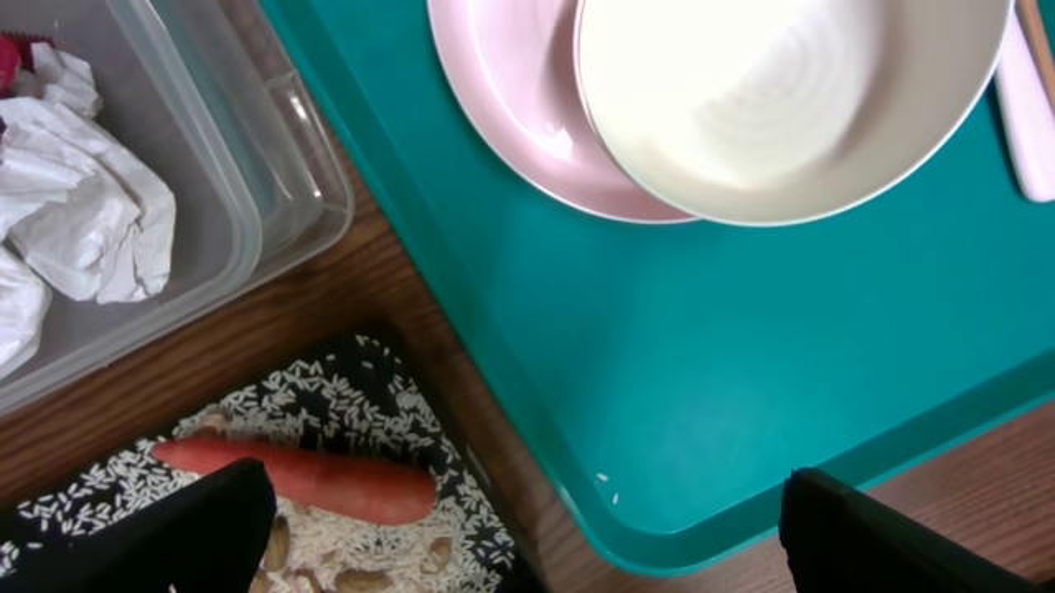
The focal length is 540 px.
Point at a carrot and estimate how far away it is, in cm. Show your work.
Location: (375, 491)
Endpoints: (166, 443), (432, 504)
Size in pixels = sqrt((432 - 166)^2 + (504 - 443)^2) = 273 px
Real size ≈ 13.1 cm
Depth = focal length * real size / size in pixels = 540 * 13.1 / 273 = 25.9 cm
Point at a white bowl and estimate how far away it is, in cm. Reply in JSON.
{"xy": [940, 33], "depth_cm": 17.3}
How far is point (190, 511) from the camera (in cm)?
7.3
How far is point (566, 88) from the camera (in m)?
0.226
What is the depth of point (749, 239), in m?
0.252
